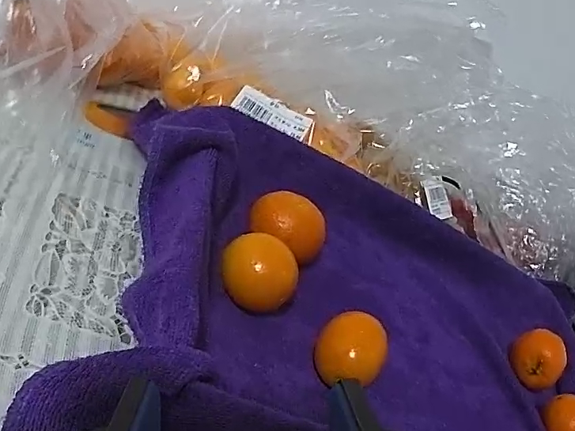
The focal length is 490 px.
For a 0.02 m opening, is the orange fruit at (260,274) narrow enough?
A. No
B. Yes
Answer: A.
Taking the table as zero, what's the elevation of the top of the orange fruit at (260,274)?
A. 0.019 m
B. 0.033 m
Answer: B.
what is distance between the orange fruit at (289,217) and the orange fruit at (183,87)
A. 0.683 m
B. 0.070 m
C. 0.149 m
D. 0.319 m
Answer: C.
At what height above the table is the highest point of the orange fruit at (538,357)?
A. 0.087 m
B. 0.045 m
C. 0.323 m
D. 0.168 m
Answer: B.
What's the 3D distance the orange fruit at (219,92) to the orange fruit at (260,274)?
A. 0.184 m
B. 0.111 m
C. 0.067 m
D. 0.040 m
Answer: A.
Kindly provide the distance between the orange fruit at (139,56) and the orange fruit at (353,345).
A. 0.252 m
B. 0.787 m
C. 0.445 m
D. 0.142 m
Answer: A.
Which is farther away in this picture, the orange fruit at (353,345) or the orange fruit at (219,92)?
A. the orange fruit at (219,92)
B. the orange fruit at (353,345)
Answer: A.
